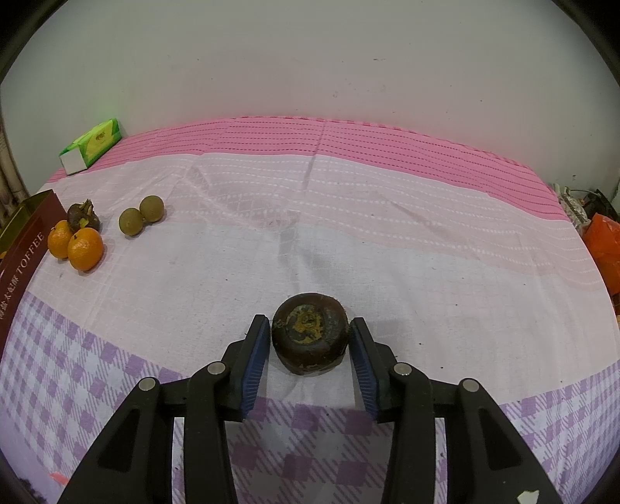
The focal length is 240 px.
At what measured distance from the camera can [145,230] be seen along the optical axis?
17.1 cm

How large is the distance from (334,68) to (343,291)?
34.3cm

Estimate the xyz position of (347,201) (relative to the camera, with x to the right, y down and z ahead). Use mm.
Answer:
(33, -54, 197)

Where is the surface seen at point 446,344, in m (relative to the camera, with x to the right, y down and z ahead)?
(0.084, 0.048, 0.121)

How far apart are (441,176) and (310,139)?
0.575 ft

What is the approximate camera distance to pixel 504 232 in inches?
7.54

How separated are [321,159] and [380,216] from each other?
0.339 ft

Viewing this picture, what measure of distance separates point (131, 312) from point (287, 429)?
4.77 inches

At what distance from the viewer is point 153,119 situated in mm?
338

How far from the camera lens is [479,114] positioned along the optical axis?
270 mm

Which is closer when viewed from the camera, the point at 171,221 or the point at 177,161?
the point at 171,221

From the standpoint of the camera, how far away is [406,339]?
0.124 m

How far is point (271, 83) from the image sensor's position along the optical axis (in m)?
0.298

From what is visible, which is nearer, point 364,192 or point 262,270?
point 262,270

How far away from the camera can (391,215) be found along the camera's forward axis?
0.620ft

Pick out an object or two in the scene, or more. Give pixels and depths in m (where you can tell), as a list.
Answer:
- green tissue pack (91,145)
- dark brown round fruit (309,337): 0.102 m
- orange bag (605,248)

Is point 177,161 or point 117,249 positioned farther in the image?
point 177,161

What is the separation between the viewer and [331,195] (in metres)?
0.201
